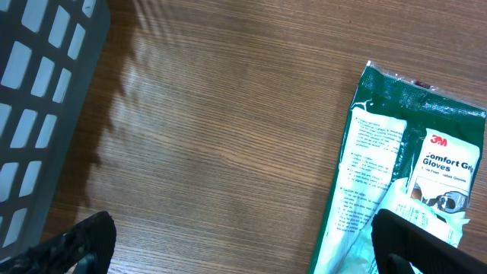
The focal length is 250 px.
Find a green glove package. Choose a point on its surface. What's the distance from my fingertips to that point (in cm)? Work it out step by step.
Where the fingertips would meet: pixel (242, 225), depth ≈ 9.5 cm
Green glove package: pixel (409, 156), depth ≈ 23.0 cm
Forward = object depth - fingertip depth = 23.0 - 9.5 = 13.5 cm
Right of the fingertips ≈ 15.6 cm
Down from the fingertips ≈ -1.6 cm
Straight-line distance = sqrt(forward^2 + right^2 + down^2) = sqrt(13.5^2 + 15.6^2 + (-1.6)^2) = 20.7 cm
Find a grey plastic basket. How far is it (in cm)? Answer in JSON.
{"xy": [53, 30], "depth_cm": 16.5}
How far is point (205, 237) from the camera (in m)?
0.23
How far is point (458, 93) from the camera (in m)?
0.25
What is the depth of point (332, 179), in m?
0.24
